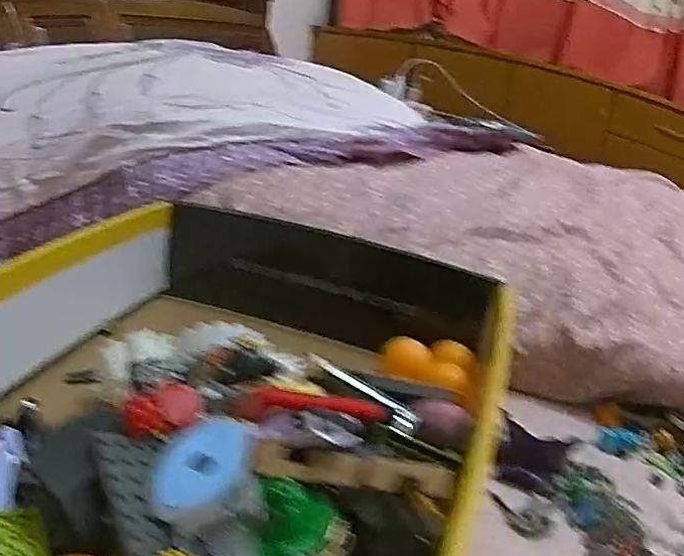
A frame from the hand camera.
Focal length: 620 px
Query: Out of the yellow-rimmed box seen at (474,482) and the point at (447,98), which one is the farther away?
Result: the point at (447,98)
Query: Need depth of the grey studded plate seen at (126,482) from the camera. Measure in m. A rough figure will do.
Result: 0.19 m
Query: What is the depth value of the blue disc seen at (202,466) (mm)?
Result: 208 mm
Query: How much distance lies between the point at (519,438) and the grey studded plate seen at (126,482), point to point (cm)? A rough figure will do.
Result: 29 cm
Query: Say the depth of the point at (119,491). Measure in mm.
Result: 188 mm
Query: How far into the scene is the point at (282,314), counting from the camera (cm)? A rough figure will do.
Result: 56 cm
